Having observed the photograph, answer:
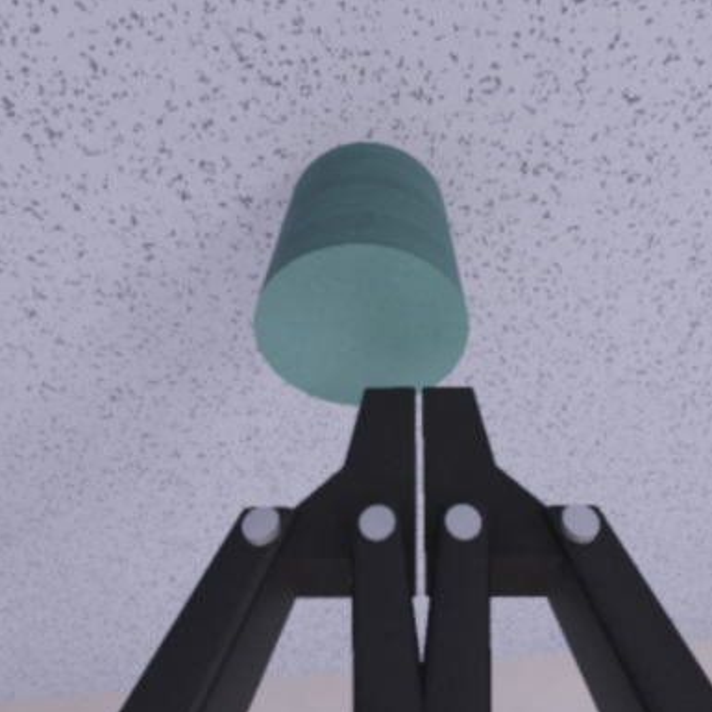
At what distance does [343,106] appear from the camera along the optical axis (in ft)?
0.343

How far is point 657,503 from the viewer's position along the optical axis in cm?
21.8

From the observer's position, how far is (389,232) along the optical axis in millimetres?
80

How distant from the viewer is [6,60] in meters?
0.104

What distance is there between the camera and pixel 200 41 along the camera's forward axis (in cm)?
9.8

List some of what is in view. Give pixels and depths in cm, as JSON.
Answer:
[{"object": "cylinder", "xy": [363, 280], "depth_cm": 8.2}]

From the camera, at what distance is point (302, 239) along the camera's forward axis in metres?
0.084

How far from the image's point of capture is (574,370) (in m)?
0.159

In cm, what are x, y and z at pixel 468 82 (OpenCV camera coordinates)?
(2.5, -6.0, 9.9)

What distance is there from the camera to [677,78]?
0.094 m
